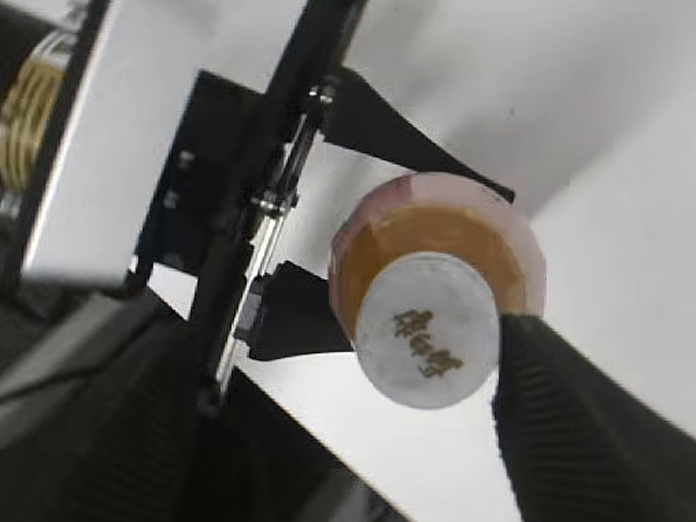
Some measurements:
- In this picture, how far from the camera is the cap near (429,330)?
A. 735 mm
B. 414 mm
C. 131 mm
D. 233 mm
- C.
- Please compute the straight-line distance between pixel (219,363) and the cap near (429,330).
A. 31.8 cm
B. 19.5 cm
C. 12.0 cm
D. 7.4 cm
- C.
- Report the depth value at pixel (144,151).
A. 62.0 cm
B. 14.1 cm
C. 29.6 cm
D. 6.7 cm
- B.
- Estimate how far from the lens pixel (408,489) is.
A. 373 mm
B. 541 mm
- A.
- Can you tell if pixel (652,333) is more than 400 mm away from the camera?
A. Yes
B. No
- B.
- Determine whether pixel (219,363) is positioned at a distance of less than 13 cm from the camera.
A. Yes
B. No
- B.
